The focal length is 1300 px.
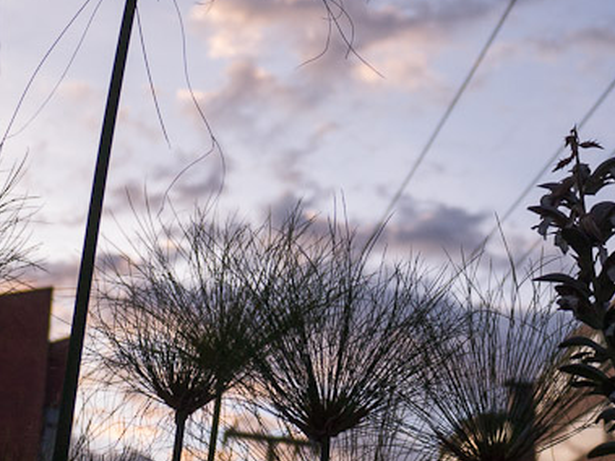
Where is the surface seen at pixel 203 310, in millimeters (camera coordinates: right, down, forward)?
(-295, 228, 3777)

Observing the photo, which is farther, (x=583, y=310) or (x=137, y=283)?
(x=137, y=283)

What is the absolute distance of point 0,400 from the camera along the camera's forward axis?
29428 mm

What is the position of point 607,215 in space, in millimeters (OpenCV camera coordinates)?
(477, -24, 2051)

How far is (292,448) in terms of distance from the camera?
4016mm

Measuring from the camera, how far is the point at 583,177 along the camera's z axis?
2.14m

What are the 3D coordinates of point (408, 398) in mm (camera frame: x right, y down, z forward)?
(262, 433, 3406)

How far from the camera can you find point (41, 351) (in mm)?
30356

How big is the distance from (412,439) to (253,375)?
1.60ft

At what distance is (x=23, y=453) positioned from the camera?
14.4ft

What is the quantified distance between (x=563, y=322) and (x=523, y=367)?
234 mm

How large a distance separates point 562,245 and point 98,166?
826 millimetres

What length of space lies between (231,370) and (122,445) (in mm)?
1108

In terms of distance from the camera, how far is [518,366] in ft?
11.4

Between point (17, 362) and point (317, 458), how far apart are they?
27.4 m

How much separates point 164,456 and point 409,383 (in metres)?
1.26

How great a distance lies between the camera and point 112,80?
2.41 m

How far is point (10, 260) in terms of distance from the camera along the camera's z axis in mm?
3804

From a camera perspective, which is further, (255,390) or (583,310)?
(255,390)

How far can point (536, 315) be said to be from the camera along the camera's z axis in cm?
354
